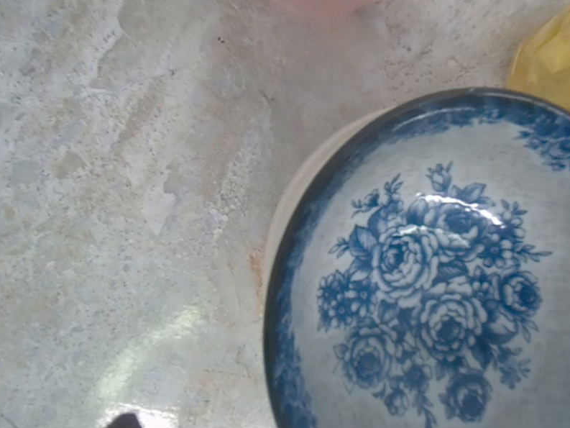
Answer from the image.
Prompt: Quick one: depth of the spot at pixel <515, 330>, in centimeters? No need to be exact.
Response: 17

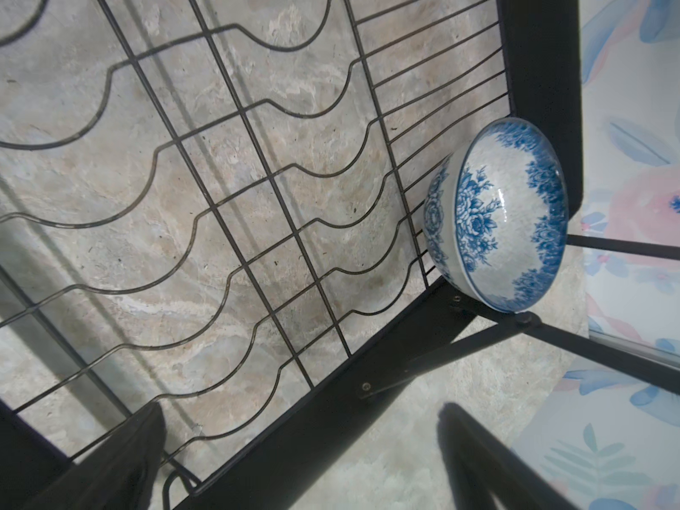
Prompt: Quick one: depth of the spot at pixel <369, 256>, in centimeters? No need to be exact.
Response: 24

